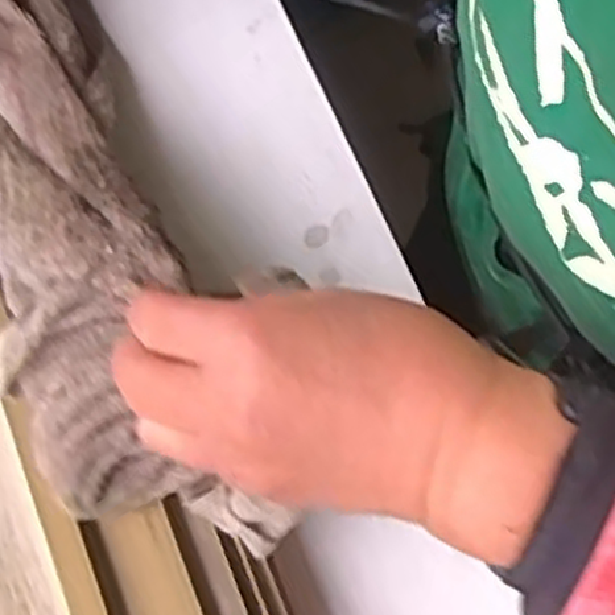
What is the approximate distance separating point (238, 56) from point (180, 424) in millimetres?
220

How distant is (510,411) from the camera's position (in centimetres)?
27.6

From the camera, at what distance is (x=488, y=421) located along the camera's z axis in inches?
10.81

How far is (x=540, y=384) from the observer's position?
0.281m

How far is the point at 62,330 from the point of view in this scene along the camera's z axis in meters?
0.354

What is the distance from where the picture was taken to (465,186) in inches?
17.65

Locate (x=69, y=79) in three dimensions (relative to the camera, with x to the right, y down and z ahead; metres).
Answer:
(-0.100, -0.096, 0.397)

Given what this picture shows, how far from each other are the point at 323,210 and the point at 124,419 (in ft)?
0.465

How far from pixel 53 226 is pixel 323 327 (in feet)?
0.435

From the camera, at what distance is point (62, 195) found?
1.188 feet

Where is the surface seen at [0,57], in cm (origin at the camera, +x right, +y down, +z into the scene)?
(-13.1, -10.7, 40.0)

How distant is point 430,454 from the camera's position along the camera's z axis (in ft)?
0.904

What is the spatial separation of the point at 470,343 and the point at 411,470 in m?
0.043

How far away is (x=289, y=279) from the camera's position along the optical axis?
36.0 cm

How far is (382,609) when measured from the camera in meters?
0.380

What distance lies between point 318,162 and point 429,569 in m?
0.182

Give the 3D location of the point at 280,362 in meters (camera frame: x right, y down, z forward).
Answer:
(-0.008, 0.015, 0.272)

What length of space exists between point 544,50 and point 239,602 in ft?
0.781
